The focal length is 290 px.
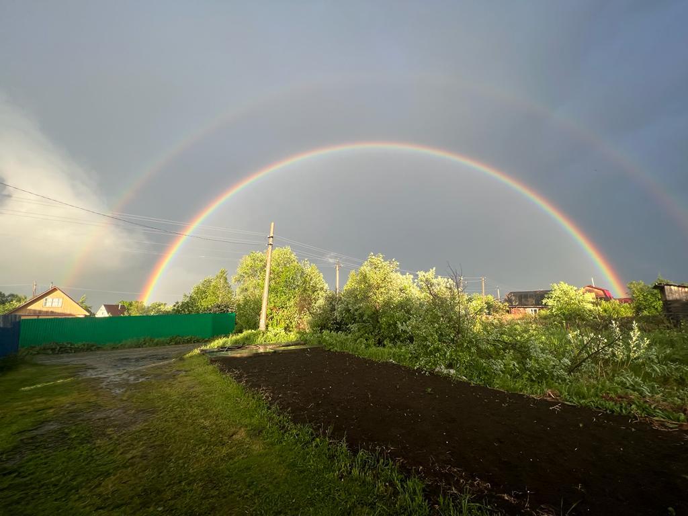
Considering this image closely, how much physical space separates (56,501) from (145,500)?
83 cm

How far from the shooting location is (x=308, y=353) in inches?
413

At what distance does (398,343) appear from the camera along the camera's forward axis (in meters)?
10.4

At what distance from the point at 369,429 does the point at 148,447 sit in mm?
2873

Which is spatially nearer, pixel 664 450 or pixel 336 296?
pixel 664 450

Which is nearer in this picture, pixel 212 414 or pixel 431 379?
pixel 212 414

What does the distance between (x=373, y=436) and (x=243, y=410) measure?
2.40 m

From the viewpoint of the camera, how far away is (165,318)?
20266 mm

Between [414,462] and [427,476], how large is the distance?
0.26 m

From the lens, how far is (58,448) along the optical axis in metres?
3.73

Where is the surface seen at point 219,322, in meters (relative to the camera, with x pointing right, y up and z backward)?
(-9.64, -4.96, -22.33)

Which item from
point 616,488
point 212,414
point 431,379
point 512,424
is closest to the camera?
point 616,488

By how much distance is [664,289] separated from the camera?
1468 cm

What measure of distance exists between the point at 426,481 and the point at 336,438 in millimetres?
1351

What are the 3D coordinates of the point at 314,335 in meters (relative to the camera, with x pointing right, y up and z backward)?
(-1.39, -3.70, -13.77)

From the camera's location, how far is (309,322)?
1581 centimetres

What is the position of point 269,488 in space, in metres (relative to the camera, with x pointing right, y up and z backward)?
(-0.72, -2.23, -2.79)

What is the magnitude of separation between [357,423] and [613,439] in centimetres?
321

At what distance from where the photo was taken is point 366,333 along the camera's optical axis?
40.8 ft

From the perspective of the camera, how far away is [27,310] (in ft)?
132

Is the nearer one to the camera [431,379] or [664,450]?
[664,450]

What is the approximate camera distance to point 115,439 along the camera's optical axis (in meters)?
3.98

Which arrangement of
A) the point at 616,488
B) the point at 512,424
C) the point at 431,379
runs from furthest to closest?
the point at 431,379 → the point at 512,424 → the point at 616,488
